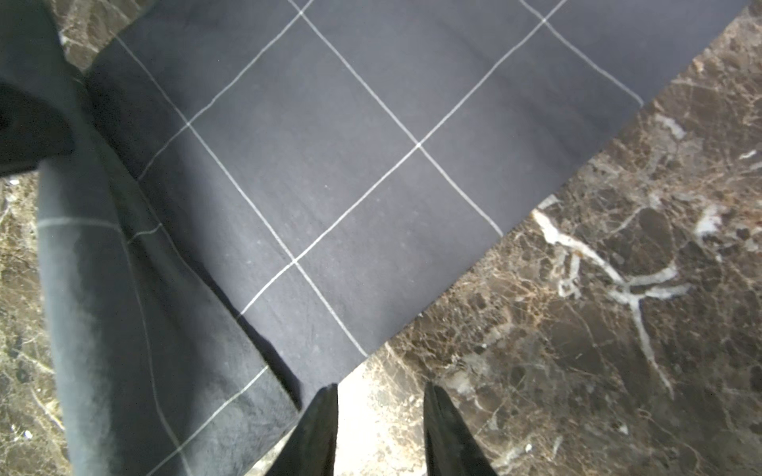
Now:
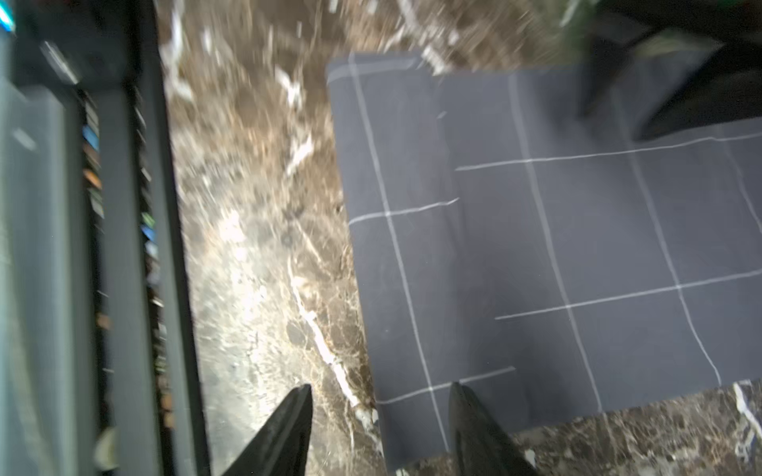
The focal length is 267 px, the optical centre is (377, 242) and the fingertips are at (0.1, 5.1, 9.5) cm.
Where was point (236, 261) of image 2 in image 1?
out of view
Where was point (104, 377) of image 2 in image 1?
out of view
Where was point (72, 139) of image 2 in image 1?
out of view
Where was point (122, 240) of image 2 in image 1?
out of view
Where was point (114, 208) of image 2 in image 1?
out of view
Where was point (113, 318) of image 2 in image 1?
out of view
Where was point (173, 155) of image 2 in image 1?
out of view
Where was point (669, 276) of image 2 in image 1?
[405, 138]
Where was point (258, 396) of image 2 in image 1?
out of view
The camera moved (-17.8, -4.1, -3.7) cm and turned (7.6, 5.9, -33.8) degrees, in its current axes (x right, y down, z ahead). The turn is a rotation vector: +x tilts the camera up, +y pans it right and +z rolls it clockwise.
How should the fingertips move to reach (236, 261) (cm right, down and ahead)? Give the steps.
Same point in image 1: out of view, so can't triangulate
Estimated depth ≈ 16.7 cm
Right of the camera = (x - centre x) * depth / focal length = (236 - 377) * 16.7 / 267 = -8.8 cm
Down from the camera = (y - centre y) * depth / focal length = (261 - 242) * 16.7 / 267 = 1.2 cm
Offset = (right, down, depth) - fingertips = (-8.8, 1.2, 16.7) - (0.1, 5.1, 9.5) = (-8.9, -3.9, 7.2) cm
Between the fingers? no
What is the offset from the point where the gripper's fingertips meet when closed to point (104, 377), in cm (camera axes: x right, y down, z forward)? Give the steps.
Same point in image 1: out of view, so can't triangulate
Estimated depth ≈ 14.3 cm
Right of the camera ≈ -14.7 cm
Down from the camera ≈ 6.8 cm
Offset = (right, down, depth) - fingertips = (-14.7, 6.8, 14.3) - (0.1, 5.1, 9.5) = (-14.8, 1.7, 4.8) cm
Between the fingers? no
